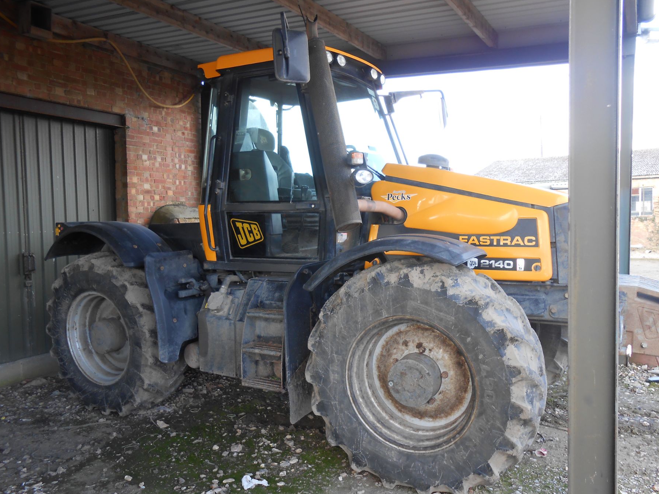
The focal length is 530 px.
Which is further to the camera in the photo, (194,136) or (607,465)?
(194,136)

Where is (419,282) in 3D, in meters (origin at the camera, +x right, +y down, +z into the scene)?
(0.50, 0.20, 2.90)

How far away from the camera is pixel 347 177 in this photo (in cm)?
327

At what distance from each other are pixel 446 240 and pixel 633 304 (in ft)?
4.20

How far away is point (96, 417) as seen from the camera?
4.30 m

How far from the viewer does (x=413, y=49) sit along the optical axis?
7.09m

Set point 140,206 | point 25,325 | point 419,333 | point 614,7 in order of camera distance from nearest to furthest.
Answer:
point 614,7
point 419,333
point 25,325
point 140,206

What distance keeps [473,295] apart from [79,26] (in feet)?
17.8

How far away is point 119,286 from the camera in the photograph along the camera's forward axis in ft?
13.7

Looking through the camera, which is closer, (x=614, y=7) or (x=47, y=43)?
(x=614, y=7)

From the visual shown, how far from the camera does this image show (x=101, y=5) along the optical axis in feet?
18.0

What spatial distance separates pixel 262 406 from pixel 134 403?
3.30 ft

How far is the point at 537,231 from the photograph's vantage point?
3.10 m

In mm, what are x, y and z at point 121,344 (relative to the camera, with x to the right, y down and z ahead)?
(-1752, 822, 4466)

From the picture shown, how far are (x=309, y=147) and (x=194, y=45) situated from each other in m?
3.95

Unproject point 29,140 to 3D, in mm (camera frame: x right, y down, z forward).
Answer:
(-3104, -1103, 5496)

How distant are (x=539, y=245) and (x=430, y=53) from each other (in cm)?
465

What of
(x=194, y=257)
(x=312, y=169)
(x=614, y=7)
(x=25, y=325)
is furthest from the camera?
(x=25, y=325)

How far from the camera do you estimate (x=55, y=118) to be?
5735 mm

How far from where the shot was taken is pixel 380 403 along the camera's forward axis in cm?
317

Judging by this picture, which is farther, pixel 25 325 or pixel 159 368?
pixel 25 325

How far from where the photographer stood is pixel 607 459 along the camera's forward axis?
6.43ft

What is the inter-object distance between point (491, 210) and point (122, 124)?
4857 mm
